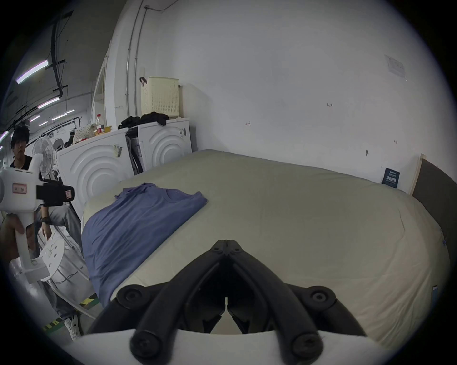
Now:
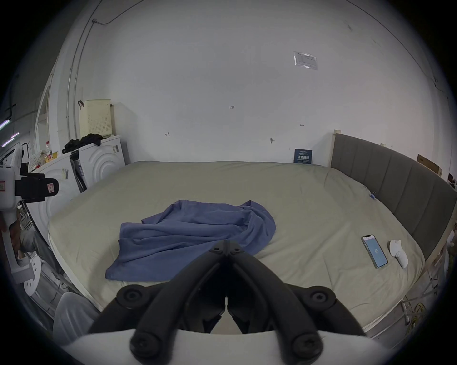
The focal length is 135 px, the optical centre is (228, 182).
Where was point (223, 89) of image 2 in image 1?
[319, 82]
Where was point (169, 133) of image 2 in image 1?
[251, 123]
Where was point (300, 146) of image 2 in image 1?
[391, 166]
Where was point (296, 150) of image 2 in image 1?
[387, 170]
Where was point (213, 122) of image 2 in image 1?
[307, 118]
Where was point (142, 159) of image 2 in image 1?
[213, 147]
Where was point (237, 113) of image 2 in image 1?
[334, 113]
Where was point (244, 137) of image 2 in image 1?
[340, 143]
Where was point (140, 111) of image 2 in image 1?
[216, 95]
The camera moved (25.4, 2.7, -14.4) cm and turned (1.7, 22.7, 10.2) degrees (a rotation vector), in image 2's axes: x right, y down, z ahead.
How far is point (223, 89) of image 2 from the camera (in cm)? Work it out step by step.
Match in image 1: (319, 82)
Lens distortion: too large to triangulate
Depth ≈ 95.3 cm
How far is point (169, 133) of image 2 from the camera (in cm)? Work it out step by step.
Match in image 1: (251, 123)
Lens distortion: too large to triangulate
Depth ≈ 117.0 cm
